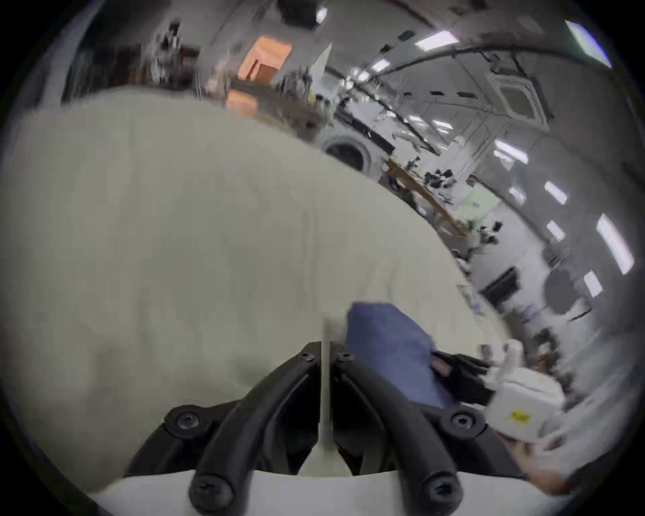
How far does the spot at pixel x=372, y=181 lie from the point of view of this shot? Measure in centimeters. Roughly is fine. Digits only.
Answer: 97
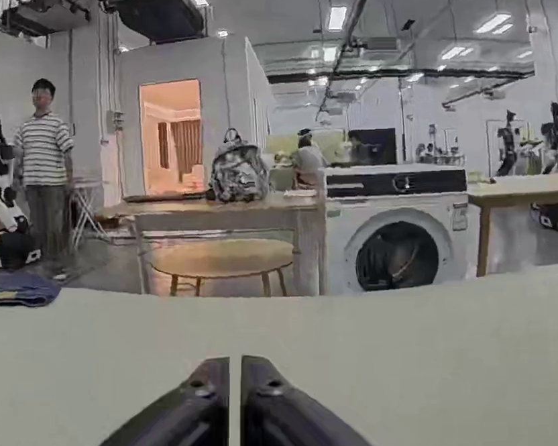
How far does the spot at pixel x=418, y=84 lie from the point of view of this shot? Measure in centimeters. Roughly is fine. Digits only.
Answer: 763
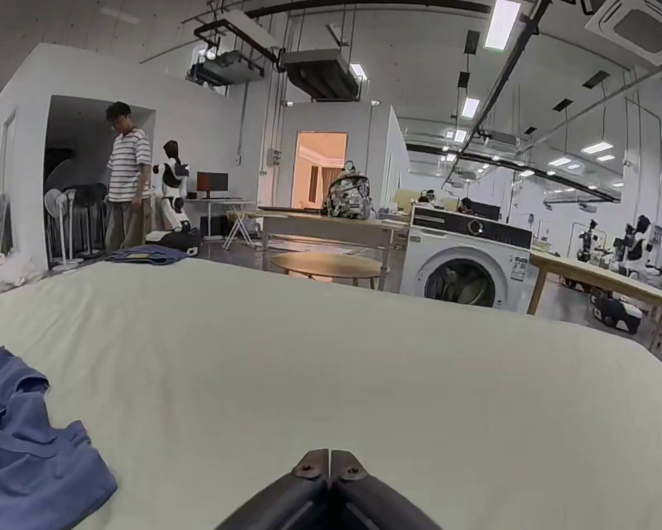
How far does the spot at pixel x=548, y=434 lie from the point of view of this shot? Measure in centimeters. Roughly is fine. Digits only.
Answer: 30
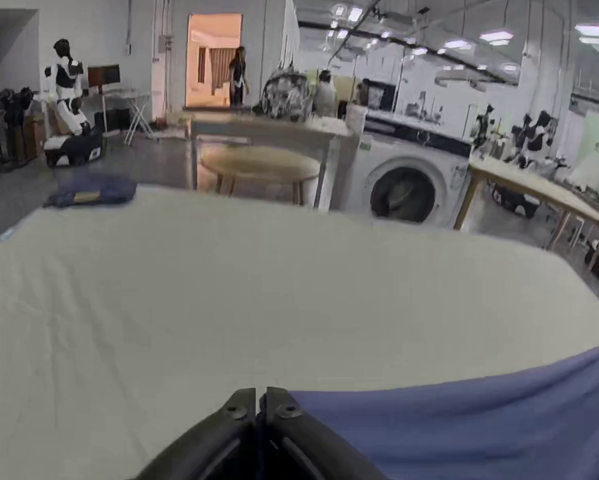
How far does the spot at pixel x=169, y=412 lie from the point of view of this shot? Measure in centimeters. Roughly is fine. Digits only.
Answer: 29
